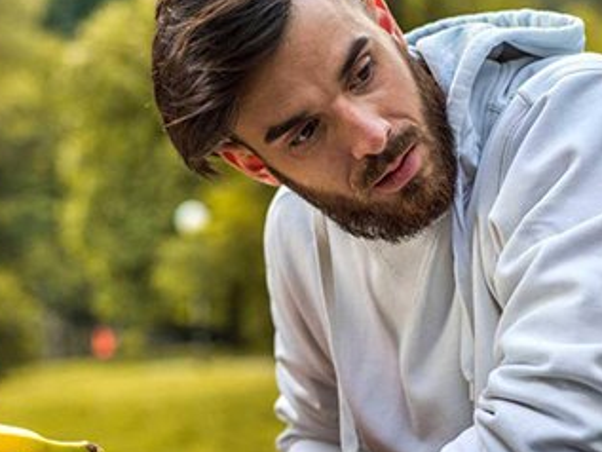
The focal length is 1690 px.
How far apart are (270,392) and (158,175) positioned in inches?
749

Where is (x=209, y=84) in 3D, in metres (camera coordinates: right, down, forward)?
(-0.14, -0.22, 2.65)

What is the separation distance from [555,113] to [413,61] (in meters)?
0.32

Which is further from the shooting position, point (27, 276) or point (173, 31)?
point (27, 276)

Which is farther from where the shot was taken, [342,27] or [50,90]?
[50,90]

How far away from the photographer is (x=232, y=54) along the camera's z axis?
261 cm

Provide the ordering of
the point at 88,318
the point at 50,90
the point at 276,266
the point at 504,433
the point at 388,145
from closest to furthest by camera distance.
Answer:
the point at 504,433
the point at 388,145
the point at 276,266
the point at 50,90
the point at 88,318

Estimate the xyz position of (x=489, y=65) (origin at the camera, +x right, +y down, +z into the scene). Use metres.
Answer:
(0.31, -0.27, 2.81)

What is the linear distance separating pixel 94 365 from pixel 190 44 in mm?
32569

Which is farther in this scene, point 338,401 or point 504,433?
point 338,401

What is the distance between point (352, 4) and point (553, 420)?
87 cm

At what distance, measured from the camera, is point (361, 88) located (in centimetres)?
266

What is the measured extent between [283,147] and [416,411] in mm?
499

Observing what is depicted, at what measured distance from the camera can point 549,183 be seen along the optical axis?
96.5 inches

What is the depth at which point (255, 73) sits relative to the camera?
264 cm

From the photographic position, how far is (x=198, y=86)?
8.72 ft

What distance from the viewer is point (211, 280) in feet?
99.1

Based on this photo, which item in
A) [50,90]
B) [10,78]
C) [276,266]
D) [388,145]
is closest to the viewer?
[388,145]

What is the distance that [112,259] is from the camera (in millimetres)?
35124

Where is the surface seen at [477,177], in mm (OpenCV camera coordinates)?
(279, -77, 2670)

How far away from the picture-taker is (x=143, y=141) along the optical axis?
22.4 meters

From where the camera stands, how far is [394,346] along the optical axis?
2884 millimetres

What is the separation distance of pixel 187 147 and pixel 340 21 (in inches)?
13.3
